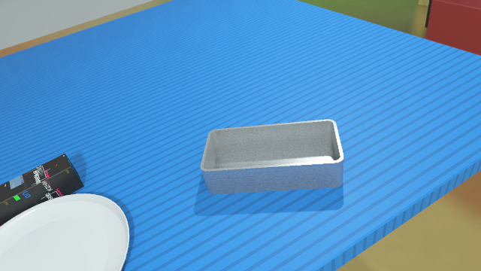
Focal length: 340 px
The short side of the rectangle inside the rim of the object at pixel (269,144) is 78 millimeters.
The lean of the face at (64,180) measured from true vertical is 0 deg.
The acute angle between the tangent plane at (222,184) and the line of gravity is 0 deg.
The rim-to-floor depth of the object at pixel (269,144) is 39 millimeters.
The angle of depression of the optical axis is 38 deg.
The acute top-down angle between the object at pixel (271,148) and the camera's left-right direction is 5 deg.
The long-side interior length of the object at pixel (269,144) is 170 millimeters.
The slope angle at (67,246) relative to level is 0 deg.
